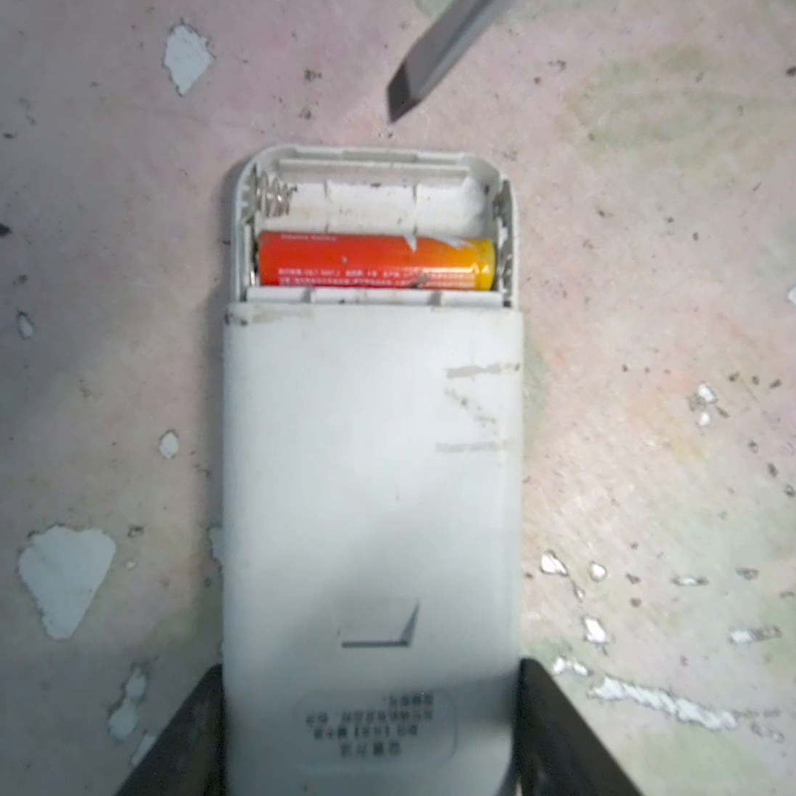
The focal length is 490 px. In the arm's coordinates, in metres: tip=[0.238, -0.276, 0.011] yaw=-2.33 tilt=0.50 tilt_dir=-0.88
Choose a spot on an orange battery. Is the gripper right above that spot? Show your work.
Orange battery: pixel (376, 261)
Going straight down, the gripper lands at: (366, 684)
Error right in the picture: about 0.001 m
Error up in the picture: about 0.074 m
Picture right, in the arm's axes = (cos(yaw), sin(yaw)) = (cos(-2.33), sin(-2.33)) = (-0.688, -0.725)
Picture up, in the arm's axes = (-sin(yaw), cos(yaw)) = (0.725, -0.688)
Move = error right * picture right + error up * picture up = 0.001 * (-0.688, -0.725) + 0.074 * (0.725, -0.688) = (0.053, -0.052) m
Target = tip + move = (0.238, -0.276) + (0.053, -0.052) = (0.291, -0.328) m
Distance to move = sqrt(0.053^2 + (-0.052)^2) = 0.074 m
Lined up (within 0.02 m)? 0.074 >= 0.02, so no
